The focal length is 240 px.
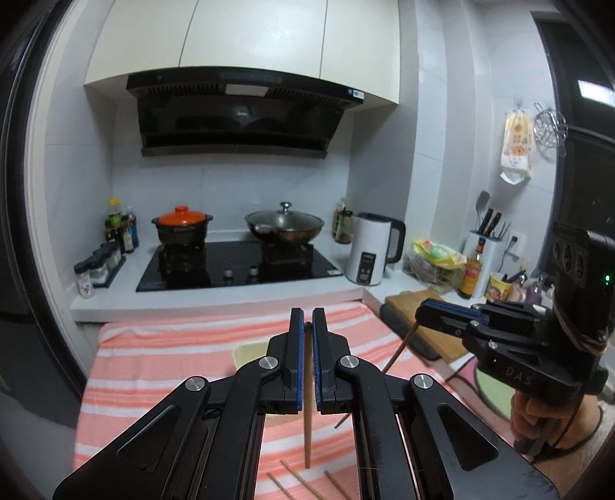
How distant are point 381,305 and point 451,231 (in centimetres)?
50.1

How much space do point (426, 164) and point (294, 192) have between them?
67.4 centimetres

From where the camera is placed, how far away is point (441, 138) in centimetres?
82.5

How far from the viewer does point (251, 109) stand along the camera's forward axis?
81.8 cm

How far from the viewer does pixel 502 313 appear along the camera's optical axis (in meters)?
0.143

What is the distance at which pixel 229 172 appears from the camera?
1.061 meters

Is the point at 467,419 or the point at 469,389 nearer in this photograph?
the point at 467,419

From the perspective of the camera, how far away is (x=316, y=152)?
1104 millimetres

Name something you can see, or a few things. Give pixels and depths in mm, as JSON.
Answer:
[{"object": "orange-lidded pot", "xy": [182, 229], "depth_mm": 756}, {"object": "lidded wok", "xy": [284, 227], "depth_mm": 852}, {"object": "black hob", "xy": [238, 266], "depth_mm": 886}, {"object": "cream utensil holder", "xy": [247, 354], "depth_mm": 425}, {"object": "darker chopstick", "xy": [392, 361], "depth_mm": 239}, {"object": "striped cloth", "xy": [161, 365], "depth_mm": 453}]

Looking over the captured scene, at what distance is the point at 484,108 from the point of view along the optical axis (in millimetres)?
646

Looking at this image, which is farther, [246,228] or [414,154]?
[246,228]

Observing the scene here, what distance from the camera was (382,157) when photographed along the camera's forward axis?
0.994m

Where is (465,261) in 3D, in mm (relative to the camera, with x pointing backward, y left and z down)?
(-781, -629, 26)

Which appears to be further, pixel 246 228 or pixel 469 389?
pixel 246 228

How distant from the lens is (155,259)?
0.843m

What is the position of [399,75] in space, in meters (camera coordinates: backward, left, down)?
(-0.772, -0.420, -0.797)

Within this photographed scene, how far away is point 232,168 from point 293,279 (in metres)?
0.633

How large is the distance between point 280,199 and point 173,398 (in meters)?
1.196
